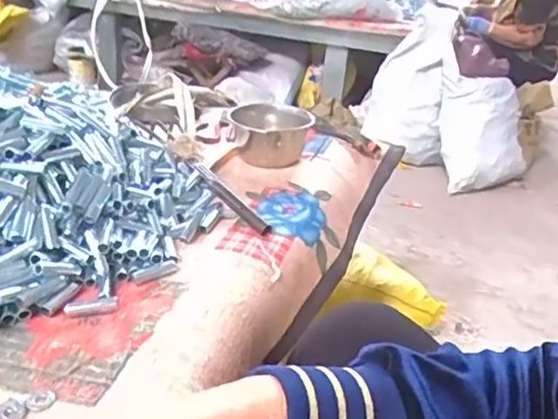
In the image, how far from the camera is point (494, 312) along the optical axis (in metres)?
1.513

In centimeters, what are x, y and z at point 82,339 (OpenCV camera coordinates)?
(-15.9, 10.5, 47.7)

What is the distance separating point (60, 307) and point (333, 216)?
376 millimetres

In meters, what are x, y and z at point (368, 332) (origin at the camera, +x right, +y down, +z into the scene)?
(0.083, 0.114, 0.548)

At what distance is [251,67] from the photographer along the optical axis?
100.70 inches

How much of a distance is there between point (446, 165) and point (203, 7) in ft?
4.147

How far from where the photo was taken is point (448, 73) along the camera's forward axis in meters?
2.258

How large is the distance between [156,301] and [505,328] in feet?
3.795

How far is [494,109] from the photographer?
2.257 metres

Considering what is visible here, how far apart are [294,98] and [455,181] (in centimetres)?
88.3

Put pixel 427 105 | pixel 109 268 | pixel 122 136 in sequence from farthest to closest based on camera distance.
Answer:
pixel 427 105 → pixel 122 136 → pixel 109 268

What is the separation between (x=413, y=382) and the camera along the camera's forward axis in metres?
0.293

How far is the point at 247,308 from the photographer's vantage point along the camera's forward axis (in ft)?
1.765

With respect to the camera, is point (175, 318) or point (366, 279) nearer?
point (175, 318)

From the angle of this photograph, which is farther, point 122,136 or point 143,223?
point 122,136

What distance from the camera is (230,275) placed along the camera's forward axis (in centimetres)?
57.2

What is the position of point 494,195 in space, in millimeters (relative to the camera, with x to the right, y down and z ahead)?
(829, -55, 2263)

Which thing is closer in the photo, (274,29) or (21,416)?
(21,416)

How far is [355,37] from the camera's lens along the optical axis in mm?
2572

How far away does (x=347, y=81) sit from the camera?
109.85 inches

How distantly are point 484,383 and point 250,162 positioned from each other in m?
0.581

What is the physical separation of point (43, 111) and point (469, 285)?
132.9 centimetres

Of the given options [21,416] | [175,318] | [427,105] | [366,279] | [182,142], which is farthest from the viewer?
[427,105]
